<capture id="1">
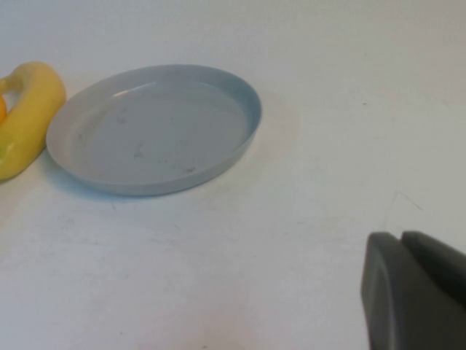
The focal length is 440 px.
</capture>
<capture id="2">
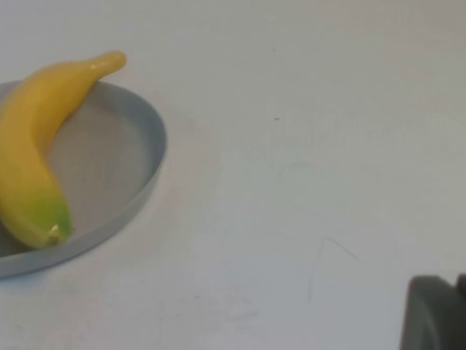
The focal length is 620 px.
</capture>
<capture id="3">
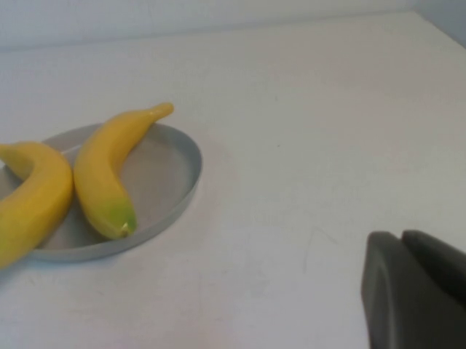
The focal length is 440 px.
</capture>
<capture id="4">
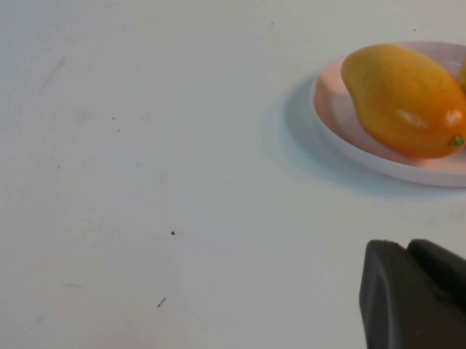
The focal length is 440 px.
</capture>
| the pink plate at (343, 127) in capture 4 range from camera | 36.3 cm |
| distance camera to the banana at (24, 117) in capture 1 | 39.6 cm |
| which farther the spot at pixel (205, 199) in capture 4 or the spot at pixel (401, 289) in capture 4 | the spot at pixel (205, 199) in capture 4 |
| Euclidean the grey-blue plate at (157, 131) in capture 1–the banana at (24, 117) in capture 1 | 11.5 cm |
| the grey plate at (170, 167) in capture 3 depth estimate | 42.4 cm |
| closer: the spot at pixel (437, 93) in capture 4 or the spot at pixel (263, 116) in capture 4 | the spot at pixel (437, 93) in capture 4 |
